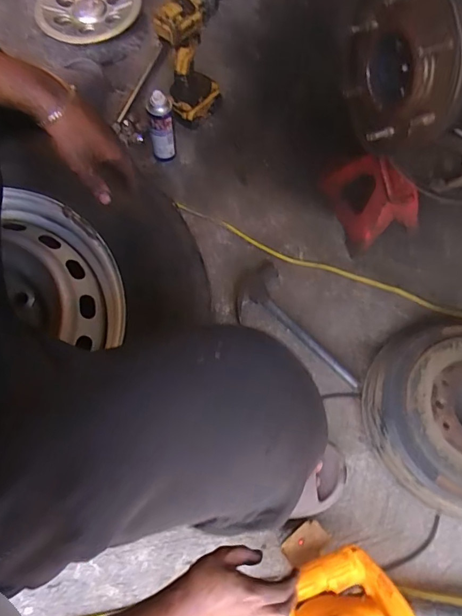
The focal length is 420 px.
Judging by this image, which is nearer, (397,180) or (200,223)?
(397,180)

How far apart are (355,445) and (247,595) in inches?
14.06

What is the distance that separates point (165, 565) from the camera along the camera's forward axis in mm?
678

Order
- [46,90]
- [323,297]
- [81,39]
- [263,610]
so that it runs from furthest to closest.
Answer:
1. [81,39]
2. [323,297]
3. [263,610]
4. [46,90]

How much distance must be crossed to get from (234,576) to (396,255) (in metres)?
0.68

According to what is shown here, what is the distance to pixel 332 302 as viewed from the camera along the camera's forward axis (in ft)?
2.78

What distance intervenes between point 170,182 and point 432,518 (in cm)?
80.4

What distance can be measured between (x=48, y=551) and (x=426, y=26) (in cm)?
57.7

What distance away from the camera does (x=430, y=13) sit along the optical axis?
1.447 ft

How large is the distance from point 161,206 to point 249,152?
0.38 m

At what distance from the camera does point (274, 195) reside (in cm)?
88.4

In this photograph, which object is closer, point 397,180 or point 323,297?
point 397,180

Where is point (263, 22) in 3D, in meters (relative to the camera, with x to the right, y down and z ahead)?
(0.077, -0.694, 1.037)

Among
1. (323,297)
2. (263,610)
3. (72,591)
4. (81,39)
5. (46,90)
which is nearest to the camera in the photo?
(46,90)

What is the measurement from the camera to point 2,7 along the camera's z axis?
1.12 m

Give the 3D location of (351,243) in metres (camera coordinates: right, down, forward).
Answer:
(0.245, -0.132, 0.877)

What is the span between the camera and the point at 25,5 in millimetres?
1102

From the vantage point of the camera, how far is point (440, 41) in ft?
1.46

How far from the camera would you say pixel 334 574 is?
601 millimetres

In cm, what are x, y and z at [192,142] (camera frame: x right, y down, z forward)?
(-8.8, -37.2, 95.0)

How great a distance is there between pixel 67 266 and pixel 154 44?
74.9 cm

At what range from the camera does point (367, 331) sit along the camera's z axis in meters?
0.84

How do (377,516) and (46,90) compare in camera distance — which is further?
(377,516)
